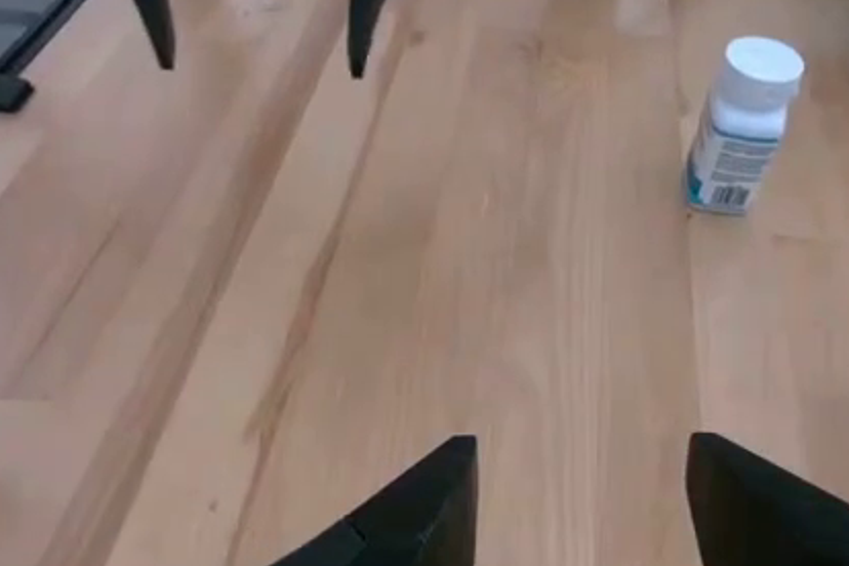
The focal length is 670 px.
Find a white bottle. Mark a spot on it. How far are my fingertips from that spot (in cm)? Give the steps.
Where the fingertips would meet: pixel (582, 461), depth ≈ 10.9 cm
White bottle: pixel (745, 115), depth ≈ 33.0 cm
Forward = object depth - fingertip depth = 33.0 - 10.9 = 22.1 cm
Right of the fingertips ≈ 10.3 cm
Down from the fingertips ≈ -13.4 cm
Distance = √(forward² + right² + down²) = √(22.1² + 10.3² + (-13.4)²) = 27.8 cm
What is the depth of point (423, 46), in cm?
45.7
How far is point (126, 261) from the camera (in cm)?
33.4
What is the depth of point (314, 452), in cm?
28.3
